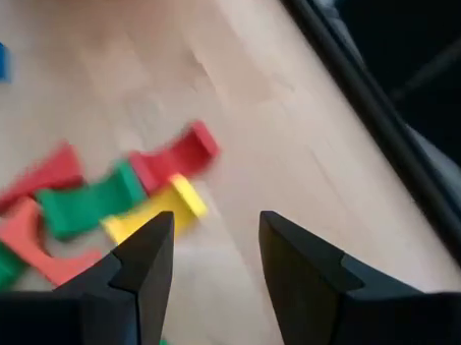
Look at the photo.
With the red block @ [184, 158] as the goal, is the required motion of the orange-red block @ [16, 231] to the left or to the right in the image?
right
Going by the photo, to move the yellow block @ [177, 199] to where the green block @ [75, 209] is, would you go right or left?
left
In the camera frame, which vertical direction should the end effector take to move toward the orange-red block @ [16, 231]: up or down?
down
